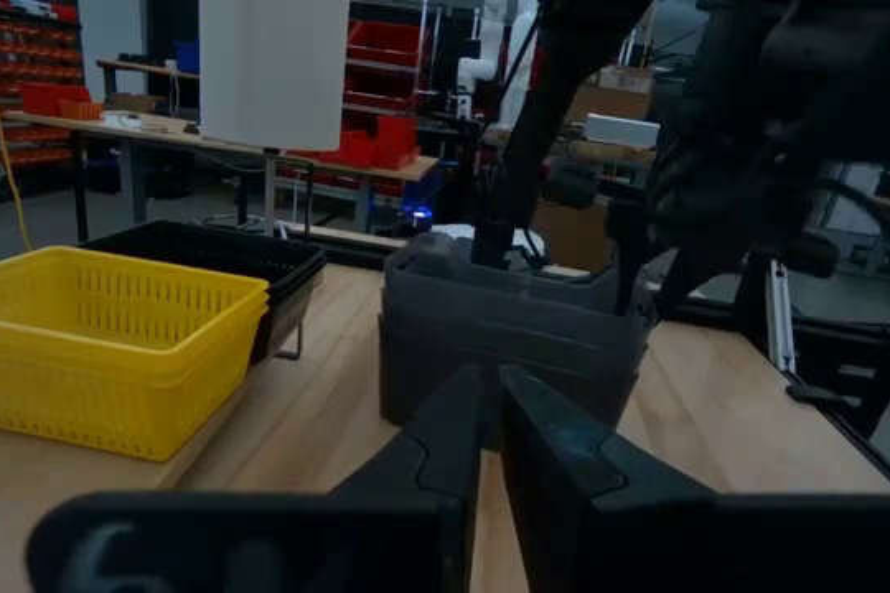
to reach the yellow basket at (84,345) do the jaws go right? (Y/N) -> N
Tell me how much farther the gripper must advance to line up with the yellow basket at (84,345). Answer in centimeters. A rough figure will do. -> 13
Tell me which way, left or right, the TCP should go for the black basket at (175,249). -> left
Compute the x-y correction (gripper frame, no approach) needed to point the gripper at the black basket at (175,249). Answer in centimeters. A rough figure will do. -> left 25; down 6
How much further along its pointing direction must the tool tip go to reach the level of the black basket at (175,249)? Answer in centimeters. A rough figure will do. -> 35
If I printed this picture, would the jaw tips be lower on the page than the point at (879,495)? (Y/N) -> N
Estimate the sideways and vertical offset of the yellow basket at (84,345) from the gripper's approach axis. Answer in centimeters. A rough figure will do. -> left 18; down 5
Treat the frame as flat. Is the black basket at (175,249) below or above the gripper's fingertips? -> above
